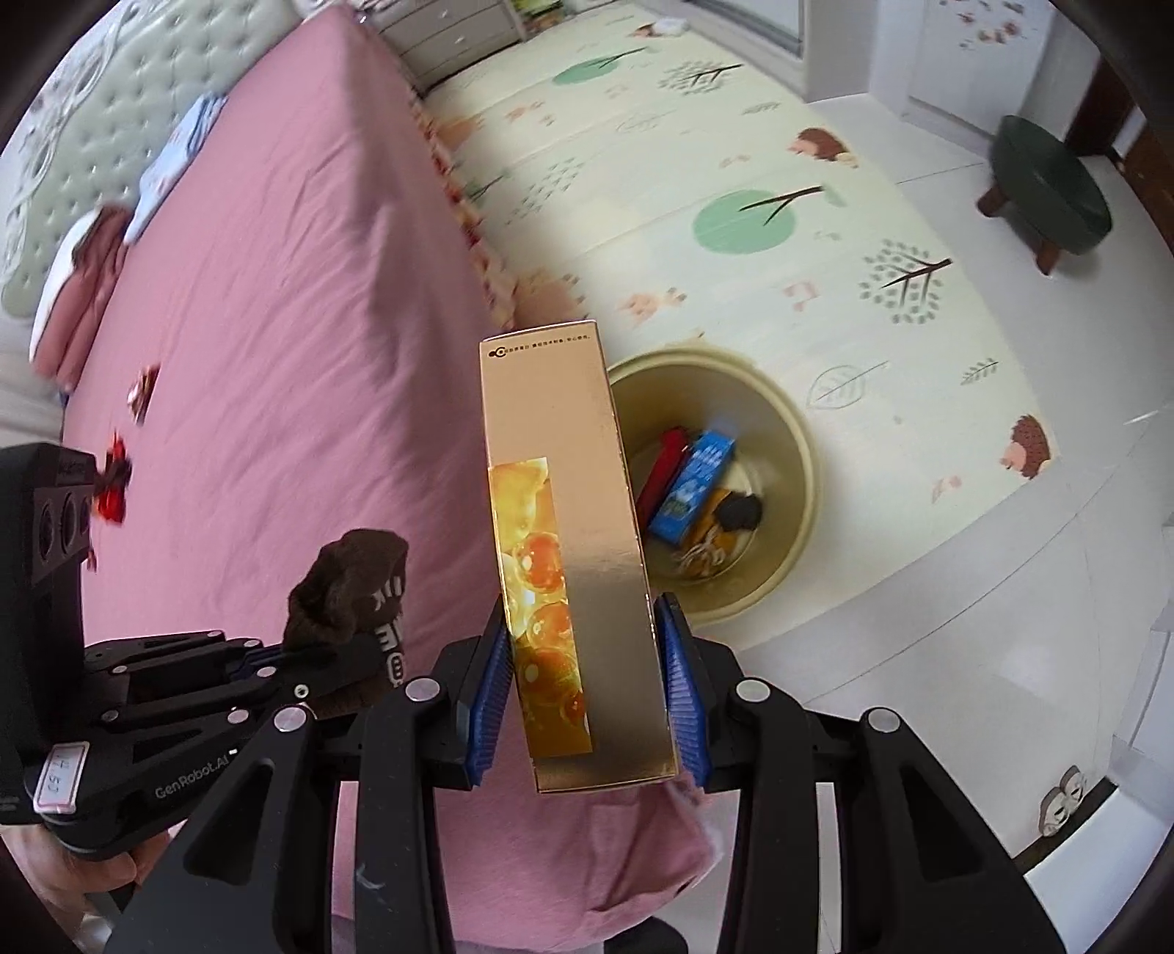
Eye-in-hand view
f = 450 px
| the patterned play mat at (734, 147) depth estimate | 27.5 inches. |
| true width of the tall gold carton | 1.4 inches. |
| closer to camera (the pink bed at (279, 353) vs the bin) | The pink bed. |
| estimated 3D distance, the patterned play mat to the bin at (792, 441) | 28.9 inches. |
